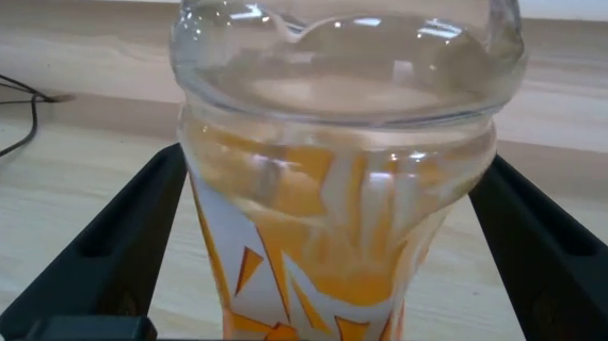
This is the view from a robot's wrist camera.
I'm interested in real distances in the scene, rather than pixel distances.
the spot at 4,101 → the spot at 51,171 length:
31.4cm
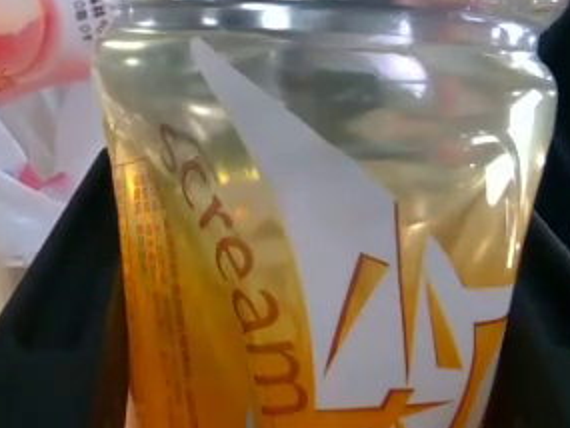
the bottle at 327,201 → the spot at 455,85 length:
2.0cm
